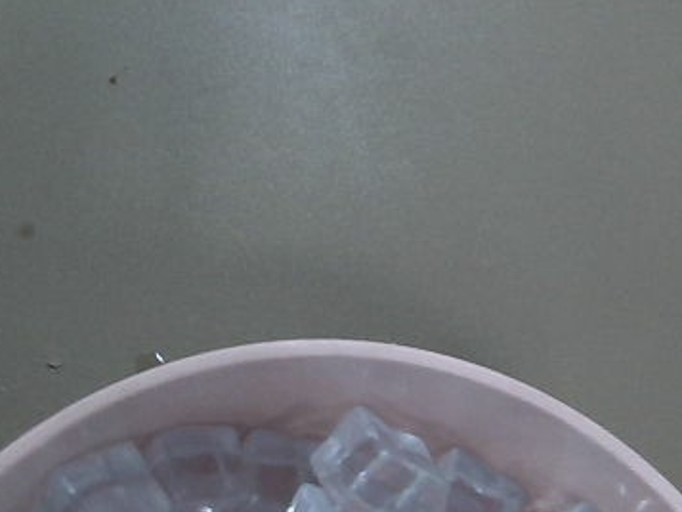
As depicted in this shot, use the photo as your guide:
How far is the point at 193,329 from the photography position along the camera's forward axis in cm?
27.5

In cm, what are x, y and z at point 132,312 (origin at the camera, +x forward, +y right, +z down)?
(27.3, -6.5, 1.8)

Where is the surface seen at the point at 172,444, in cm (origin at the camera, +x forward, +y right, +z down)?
(19.8, -3.8, 4.3)

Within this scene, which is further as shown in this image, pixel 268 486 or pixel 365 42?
pixel 365 42

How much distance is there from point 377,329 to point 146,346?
0.242 ft

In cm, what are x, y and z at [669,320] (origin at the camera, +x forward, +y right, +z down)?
(30.1, 11.0, 2.2)

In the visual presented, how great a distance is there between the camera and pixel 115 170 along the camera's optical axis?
28.4 centimetres

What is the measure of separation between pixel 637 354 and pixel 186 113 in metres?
0.17

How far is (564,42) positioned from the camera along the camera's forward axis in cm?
32.3

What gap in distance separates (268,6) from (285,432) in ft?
0.53

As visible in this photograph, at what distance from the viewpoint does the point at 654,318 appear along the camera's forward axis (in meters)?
0.30

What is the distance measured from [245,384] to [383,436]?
39 millimetres

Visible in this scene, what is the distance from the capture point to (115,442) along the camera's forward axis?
0.19 m

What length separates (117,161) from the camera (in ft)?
0.94

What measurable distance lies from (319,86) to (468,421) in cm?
14.7

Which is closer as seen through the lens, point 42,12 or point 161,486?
point 161,486

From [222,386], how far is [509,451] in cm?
6.8

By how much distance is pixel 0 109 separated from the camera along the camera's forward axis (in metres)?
0.28

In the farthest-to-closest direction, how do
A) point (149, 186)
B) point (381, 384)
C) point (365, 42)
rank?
point (365, 42) → point (149, 186) → point (381, 384)

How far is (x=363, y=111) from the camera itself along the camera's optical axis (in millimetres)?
304

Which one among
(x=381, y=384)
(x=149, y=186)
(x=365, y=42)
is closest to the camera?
(x=381, y=384)

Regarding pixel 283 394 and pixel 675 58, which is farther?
pixel 675 58

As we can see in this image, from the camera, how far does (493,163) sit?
0.31 m
